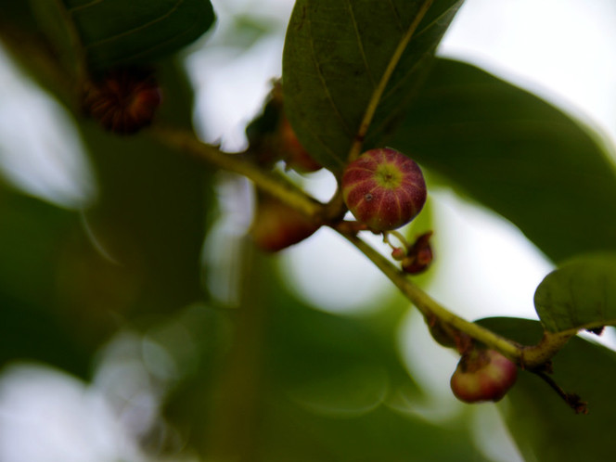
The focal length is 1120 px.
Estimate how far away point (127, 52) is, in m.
0.21
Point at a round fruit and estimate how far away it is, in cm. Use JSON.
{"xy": [383, 188], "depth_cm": 17.6}
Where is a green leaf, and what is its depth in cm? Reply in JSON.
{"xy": [522, 161], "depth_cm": 24.7}
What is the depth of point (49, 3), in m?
0.20
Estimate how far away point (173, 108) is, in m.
0.30
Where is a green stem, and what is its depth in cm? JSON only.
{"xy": [376, 257], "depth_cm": 18.0}
